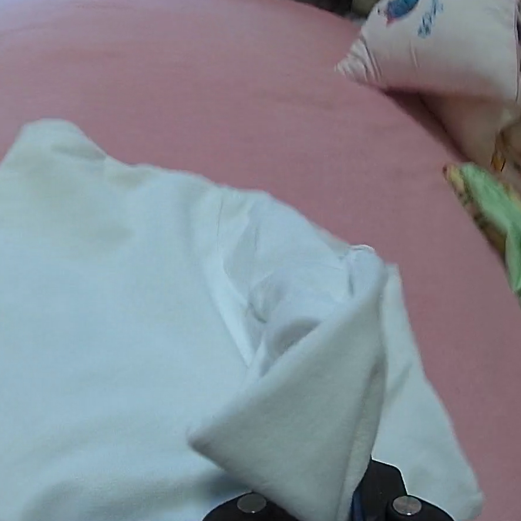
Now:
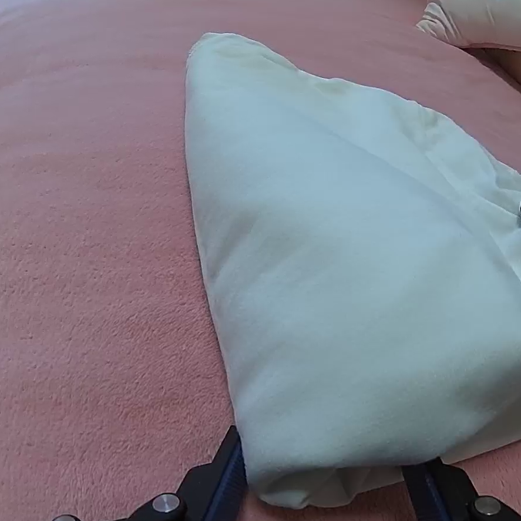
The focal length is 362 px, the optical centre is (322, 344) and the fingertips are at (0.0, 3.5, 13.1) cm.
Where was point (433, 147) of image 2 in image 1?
[218, 249]
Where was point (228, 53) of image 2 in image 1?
[17, 160]
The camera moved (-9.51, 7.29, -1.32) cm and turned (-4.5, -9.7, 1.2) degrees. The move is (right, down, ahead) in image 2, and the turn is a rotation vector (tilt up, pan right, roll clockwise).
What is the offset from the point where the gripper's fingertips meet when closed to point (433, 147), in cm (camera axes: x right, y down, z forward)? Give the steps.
Same point in image 1: (218, 249)
Lens distortion: too large to triangulate
Depth ≈ 21.4 cm
Right of the camera ≈ 7.6 cm
Down from the camera ≈ -13.6 cm
Offset = (right, down, depth) - fingertips = (7.6, -13.6, 21.4) - (0.0, 3.5, 13.1) = (7.6, -17.1, 8.3) cm
Would closing now pinch that exact spot? no
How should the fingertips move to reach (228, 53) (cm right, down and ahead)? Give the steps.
Same point in image 1: (17, 160)
Lens distortion: too large to triangulate
Depth ≈ 17.4 cm
Right of the camera ≈ -6.2 cm
Down from the camera ≈ -19.2 cm
Offset = (right, down, depth) - fingertips = (-6.2, -19.2, 17.4) - (0.0, 3.5, 13.1) = (-6.2, -22.7, 4.3) cm
Would closing now pinch that exact spot? no
